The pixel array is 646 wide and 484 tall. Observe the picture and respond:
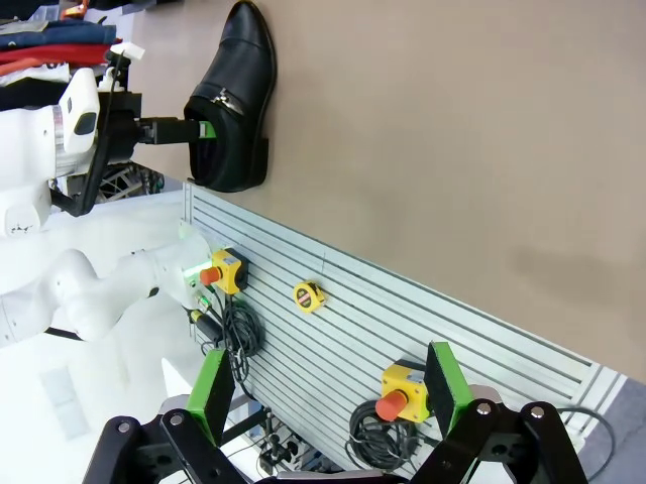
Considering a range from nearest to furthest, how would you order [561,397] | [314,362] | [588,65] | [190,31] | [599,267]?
[588,65] → [599,267] → [561,397] → [190,31] → [314,362]

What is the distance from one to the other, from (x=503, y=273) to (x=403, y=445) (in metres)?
0.432

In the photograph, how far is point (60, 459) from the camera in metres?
1.469

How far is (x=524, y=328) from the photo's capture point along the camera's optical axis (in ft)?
1.024

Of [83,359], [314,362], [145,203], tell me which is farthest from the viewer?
[145,203]

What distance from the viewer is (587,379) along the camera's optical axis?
1.248 feet

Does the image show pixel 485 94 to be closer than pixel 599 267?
No

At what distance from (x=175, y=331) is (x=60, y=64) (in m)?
1.640

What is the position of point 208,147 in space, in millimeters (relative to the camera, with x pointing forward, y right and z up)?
(456, -150, 133)

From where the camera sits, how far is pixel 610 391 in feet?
1.171

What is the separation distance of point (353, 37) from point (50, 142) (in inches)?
13.69

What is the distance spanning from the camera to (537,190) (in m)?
0.278

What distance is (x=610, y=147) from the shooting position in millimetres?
224

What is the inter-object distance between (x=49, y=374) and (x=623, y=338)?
2113 millimetres

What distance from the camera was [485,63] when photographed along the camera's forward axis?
27.8 centimetres

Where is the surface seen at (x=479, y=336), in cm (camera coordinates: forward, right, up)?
(48.7, 22.9, -12.8)

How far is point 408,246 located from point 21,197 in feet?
1.427

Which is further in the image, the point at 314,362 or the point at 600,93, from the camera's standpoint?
the point at 314,362

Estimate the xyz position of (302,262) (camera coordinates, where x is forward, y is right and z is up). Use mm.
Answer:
(706, -38, -28)

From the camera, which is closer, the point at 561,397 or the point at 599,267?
the point at 599,267

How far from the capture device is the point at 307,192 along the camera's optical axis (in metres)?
0.463

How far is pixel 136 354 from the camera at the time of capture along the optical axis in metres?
1.883

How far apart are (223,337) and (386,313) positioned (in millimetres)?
498
